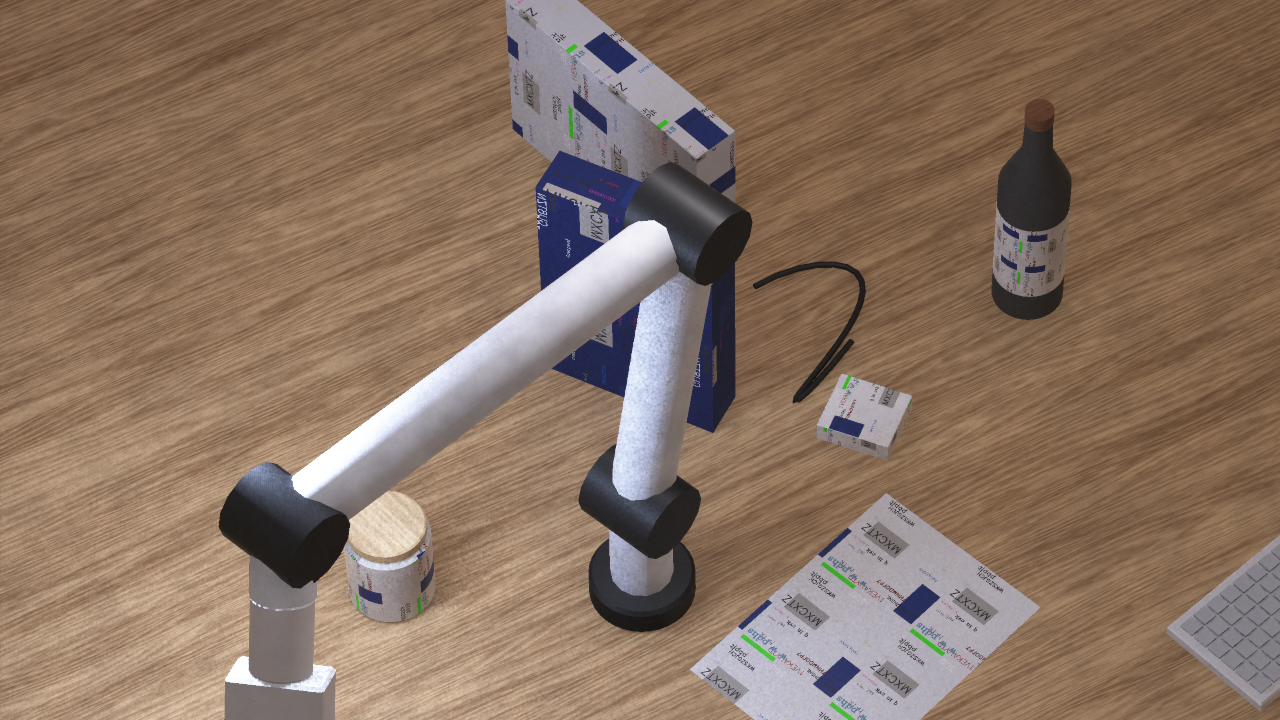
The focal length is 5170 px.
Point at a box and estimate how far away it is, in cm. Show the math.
Location: (864, 417)
Endpoints: (827, 405), (902, 429)
Size in pixels = sqrt((902 - 827)^2 + (429 - 405)^2) = 79 px
Physical size: about 8.3 cm
Depth = focal length * physical size / size in pixels = 5170 * 8.3 / 79 = 543.2 cm
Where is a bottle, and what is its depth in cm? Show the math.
Location: (1032, 222)
Endpoints: (996, 206), (1068, 212)
Size in pixels = sqrt((1068 - 996)^2 + (212 - 206)^2) = 72 px
Physical size: about 7.4 cm
Depth = focal length * physical size / size in pixels = 5170 * 7.4 / 72 = 531.4 cm
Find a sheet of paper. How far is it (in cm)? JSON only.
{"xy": [868, 627], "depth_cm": 523.7}
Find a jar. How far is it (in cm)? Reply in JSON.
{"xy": [390, 559], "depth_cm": 516.2}
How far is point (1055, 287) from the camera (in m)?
5.442
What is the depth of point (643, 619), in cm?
521.6
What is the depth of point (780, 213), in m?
5.561
